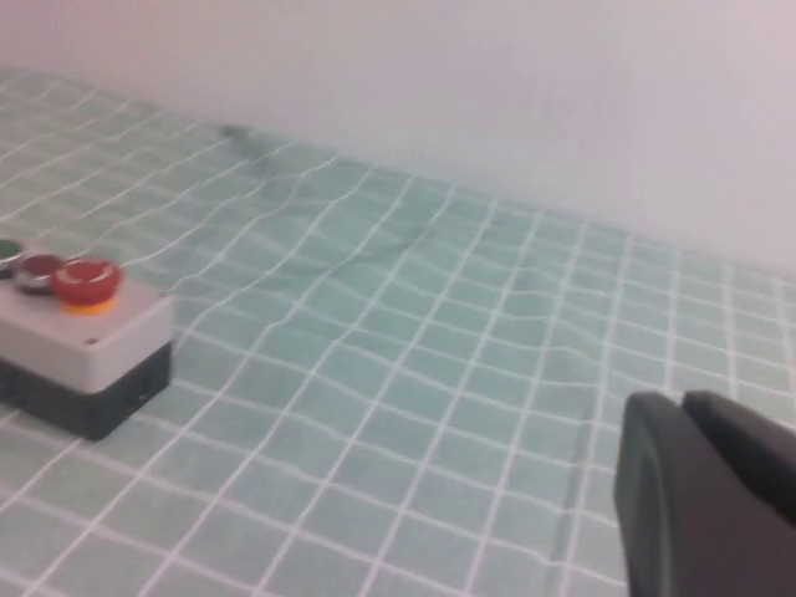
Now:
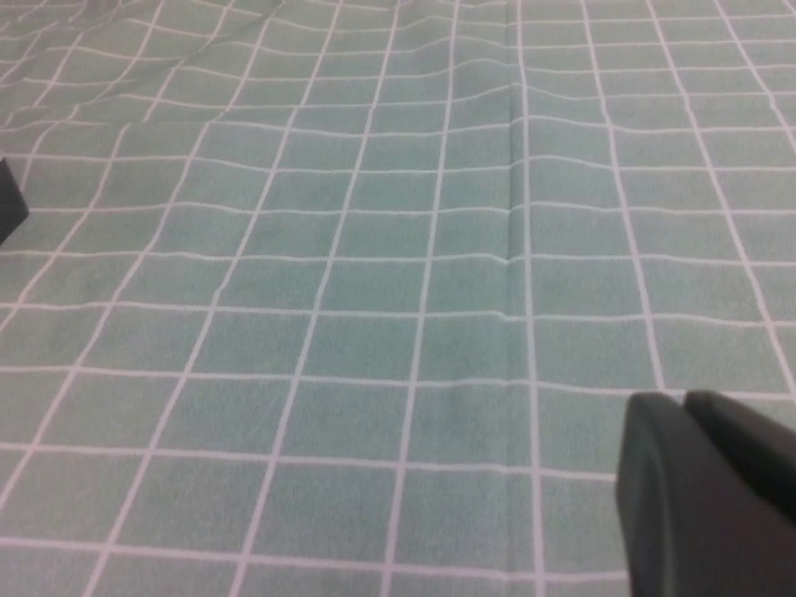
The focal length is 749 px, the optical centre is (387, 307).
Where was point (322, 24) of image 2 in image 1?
[448, 267]
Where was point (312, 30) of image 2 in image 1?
[438, 271]
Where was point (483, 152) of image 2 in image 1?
[552, 444]
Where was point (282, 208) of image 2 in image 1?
[374, 444]
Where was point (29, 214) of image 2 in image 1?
[171, 383]
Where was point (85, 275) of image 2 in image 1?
[203, 460]
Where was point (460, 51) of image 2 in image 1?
[557, 333]
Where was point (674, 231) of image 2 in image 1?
hidden
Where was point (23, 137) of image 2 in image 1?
[185, 309]
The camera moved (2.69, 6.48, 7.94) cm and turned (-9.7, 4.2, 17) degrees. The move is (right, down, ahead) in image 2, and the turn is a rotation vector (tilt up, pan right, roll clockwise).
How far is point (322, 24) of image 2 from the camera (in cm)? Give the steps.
Same point in image 1: (448, 267)
Lens distortion: small
Corrected for the turn = (448, 267) rotated by (9.7, -4.2, -17) degrees = (361, 131)
Disparity in y = 131 - 24 = 107 px
Pixels from centre = 131 - 307 = -176 px
Depth = (focal length * move down - pixels from centre * move ahead) / disparity = (749 * 6.48 - (-176) * 7.94) / 107 = (4853.52 - (-1397.44)) / 107 = 6250.96 / 107 = 58.4 cm
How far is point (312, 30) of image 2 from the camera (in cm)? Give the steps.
Same point in image 1: (438, 271)
Lens distortion: small
Corrected for the turn = (438, 271) rotated by (9.7, -4.2, -17) degrees = (352, 138)
Disparity in y = 138 - 30 = 108 px
Pixels from centre = 138 - 307 = -169 px
Depth = (focal length * move down - pixels from centre * move ahead) / disparity = (749 * 6.48 - (-169) * 7.94) / 108 = (4853.52 - (-1341.86)) / 108 = 6195.38 / 108 = 57.4 cm
